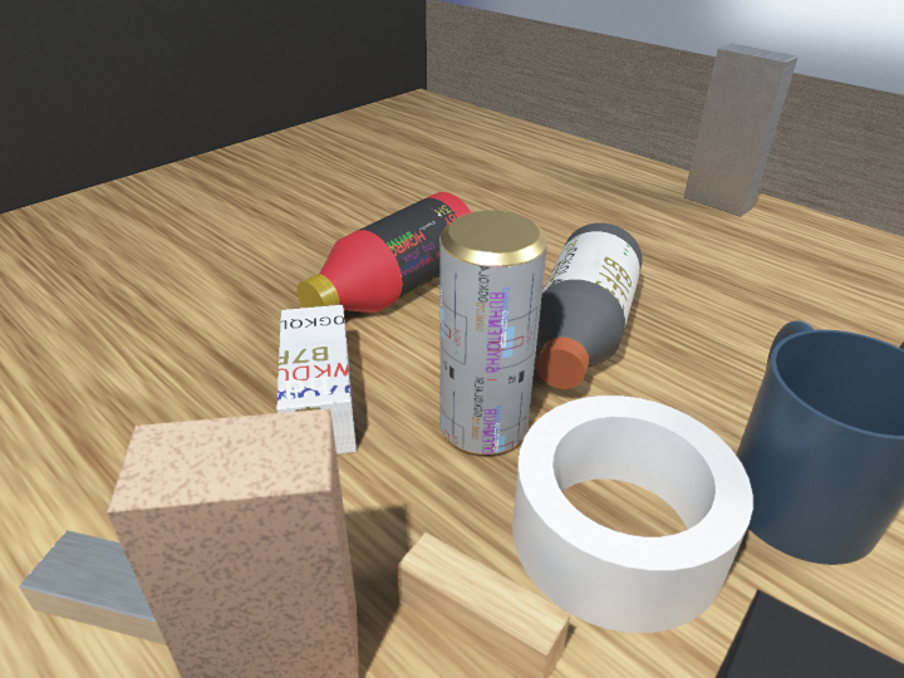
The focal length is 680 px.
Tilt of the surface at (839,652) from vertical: 90 deg
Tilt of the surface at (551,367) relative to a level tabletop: 90 deg
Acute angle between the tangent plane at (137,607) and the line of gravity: 89 deg
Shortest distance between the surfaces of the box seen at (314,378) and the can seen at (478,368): 51 mm
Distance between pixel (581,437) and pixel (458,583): 106 mm
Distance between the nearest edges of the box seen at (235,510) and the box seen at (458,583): 20 mm
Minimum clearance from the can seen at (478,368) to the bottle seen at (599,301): 14 mm
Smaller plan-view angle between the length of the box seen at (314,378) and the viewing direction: 10 deg
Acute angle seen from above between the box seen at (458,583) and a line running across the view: 34 deg
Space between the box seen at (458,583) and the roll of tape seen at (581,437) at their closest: 18 mm
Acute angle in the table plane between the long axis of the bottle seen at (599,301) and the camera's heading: 20 deg
